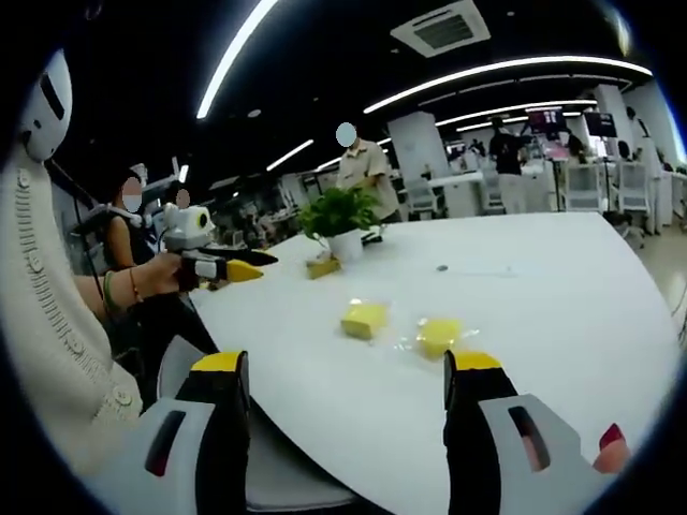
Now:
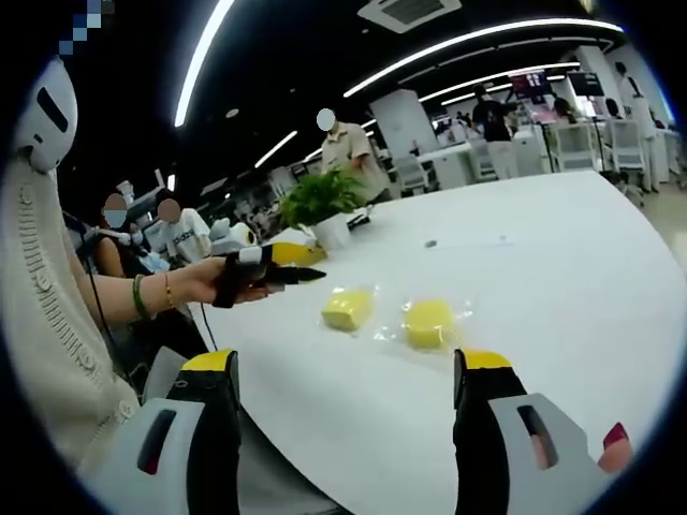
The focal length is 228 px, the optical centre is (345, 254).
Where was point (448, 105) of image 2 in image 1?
[463, 132]
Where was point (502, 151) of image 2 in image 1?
[512, 184]
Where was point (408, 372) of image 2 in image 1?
[422, 379]
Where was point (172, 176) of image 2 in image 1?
[185, 166]
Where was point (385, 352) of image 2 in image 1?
[401, 361]
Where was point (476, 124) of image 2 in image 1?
[490, 156]
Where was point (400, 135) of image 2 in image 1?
[413, 157]
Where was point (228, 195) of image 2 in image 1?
[236, 194]
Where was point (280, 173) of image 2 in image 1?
[290, 179]
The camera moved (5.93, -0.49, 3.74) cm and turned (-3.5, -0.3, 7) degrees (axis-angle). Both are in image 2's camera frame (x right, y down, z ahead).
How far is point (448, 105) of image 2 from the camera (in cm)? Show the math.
Match in image 1: (463, 132)
Lens distortion: too large to triangulate
Depth ~ 479.5 cm
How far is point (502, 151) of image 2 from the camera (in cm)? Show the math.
Match in image 1: (512, 184)
Lens distortion: too large to triangulate
Depth ~ 201.1 cm
